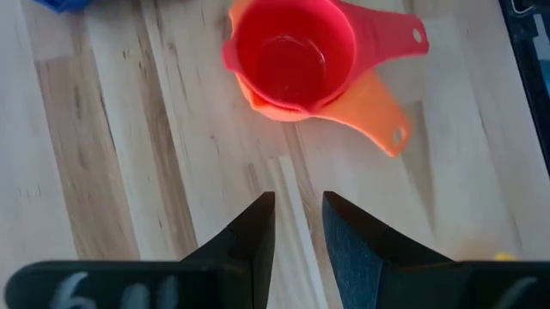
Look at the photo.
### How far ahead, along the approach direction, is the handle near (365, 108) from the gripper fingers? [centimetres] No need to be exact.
9 cm

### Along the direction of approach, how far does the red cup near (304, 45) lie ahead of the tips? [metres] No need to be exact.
0.14 m

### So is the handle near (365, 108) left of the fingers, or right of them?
Right

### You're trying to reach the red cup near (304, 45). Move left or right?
Right

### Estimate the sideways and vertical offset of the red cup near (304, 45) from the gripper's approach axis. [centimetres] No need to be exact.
1 cm right, 6 cm up

